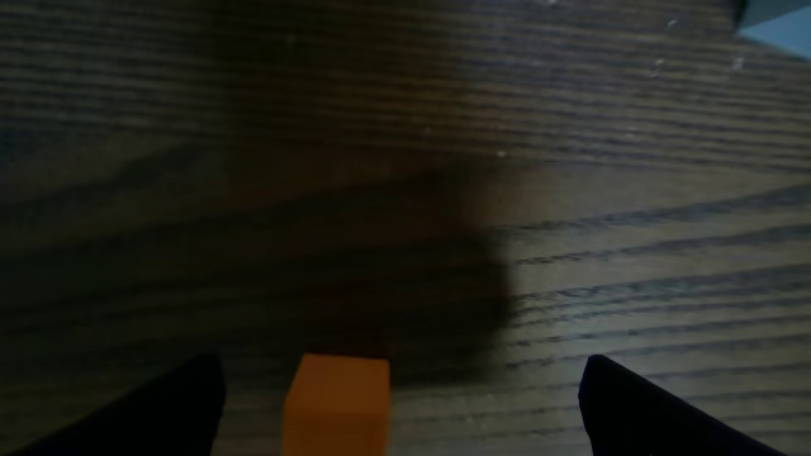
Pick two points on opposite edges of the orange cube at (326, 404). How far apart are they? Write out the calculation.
Real size ≈ 2.5 cm
Opposite edges: (285, 404), (389, 404)
Size in the image = 389 − 285 = 104 px
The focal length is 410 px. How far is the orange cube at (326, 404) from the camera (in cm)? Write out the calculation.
Distance = focal length × real size / size in the image = 410 × 2.5 / 104 = 9.9 cm
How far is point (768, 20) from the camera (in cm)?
10.5
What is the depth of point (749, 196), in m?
0.118
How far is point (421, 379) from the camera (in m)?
0.125
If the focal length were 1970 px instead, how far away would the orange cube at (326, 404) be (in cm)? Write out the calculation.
Distance = focal length × real size / size in the image = 1970 × 2.5 / 104 = 47.4 cm
